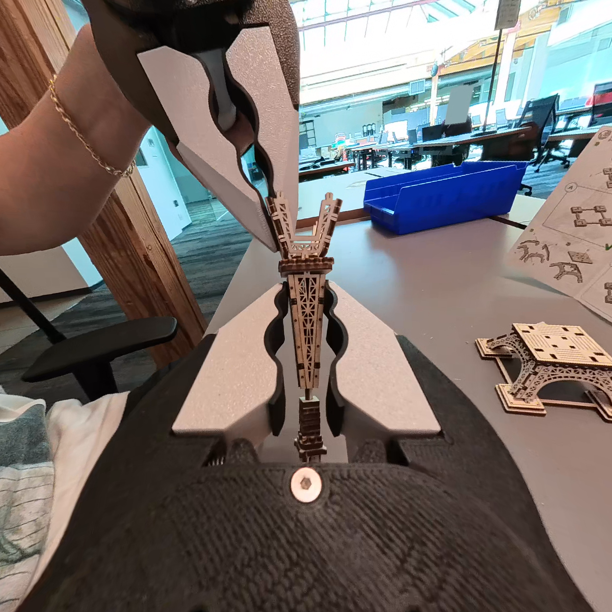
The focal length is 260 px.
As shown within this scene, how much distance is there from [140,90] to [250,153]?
16.989 feet

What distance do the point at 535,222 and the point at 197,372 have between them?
42.8 centimetres

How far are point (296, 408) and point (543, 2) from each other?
7.555m

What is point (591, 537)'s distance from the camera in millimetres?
135

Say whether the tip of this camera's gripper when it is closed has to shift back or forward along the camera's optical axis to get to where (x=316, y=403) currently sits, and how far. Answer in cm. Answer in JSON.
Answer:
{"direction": "back", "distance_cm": 1.8}

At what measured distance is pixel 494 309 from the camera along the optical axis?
30.8cm

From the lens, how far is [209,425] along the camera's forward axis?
0.210 ft

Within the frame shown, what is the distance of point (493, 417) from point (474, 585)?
0.203 metres

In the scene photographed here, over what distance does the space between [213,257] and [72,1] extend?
3391mm

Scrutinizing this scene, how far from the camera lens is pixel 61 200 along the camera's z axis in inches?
10.66

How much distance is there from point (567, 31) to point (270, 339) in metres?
7.472

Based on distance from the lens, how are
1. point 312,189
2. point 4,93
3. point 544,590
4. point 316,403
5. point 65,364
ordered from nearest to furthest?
point 544,590
point 316,403
point 65,364
point 4,93
point 312,189

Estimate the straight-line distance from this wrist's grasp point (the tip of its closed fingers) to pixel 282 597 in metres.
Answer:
0.129

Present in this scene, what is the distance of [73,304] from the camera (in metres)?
2.689

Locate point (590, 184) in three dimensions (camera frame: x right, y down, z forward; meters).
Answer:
(0.315, -0.135, 0.284)

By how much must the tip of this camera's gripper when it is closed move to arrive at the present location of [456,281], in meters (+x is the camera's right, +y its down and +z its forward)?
(0.221, -0.021, 0.223)

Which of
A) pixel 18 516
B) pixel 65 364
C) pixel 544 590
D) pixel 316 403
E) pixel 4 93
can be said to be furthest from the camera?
pixel 4 93

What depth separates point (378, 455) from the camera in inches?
2.27

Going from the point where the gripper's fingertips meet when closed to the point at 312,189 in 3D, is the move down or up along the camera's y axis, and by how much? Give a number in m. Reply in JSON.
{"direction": "up", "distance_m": 0.584}

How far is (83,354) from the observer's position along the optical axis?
0.429 m

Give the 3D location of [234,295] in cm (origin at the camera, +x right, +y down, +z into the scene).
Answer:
(-12.8, -1.8, 45.7)

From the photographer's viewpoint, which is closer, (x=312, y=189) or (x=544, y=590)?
(x=544, y=590)

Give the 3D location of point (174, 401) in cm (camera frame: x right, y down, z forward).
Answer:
(-3.5, 2.6, 6.9)

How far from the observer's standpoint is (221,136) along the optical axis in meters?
0.119

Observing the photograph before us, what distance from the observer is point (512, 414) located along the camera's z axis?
0.197 meters

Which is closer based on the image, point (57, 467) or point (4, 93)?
point (57, 467)

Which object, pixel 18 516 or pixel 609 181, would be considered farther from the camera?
pixel 609 181
